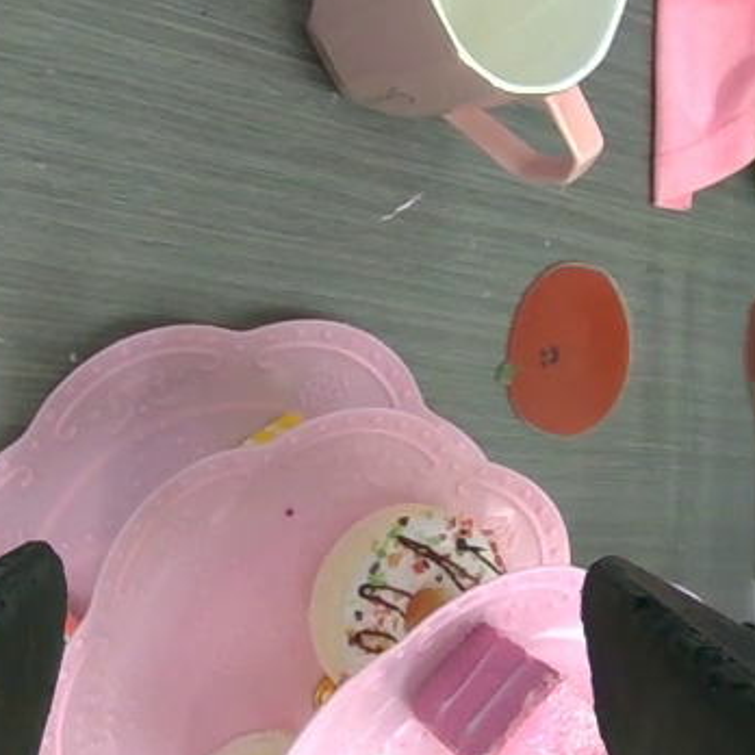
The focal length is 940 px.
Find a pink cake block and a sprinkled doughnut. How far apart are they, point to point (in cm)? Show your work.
Pink cake block: pixel (476, 695), depth ≈ 19.8 cm
Sprinkled doughnut: pixel (402, 582), depth ≈ 29.5 cm
Gap across the image ≈ 1.4 cm
Depth gap = 29.5 - 19.8 = 9.7 cm
Distance = √(gap across the image² + depth gap²) = √(1.4² + 9.7²) = 9.8 cm
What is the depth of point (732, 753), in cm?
9.3
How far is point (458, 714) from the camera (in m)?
0.20
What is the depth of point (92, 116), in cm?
35.8
